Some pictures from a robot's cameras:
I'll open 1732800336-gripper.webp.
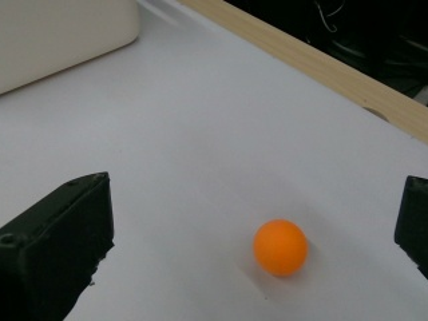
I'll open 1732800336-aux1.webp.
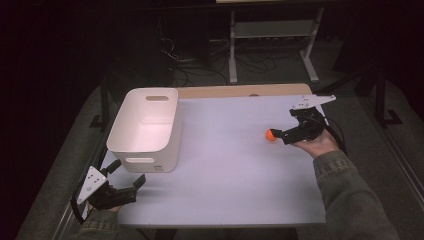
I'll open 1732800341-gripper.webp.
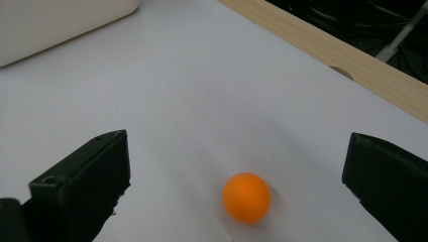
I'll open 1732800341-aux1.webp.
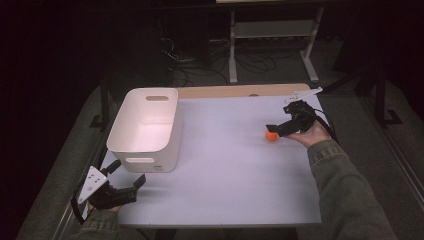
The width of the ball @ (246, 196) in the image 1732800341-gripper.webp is 38 millimeters.
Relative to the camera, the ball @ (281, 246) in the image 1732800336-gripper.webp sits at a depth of 194 millimeters.
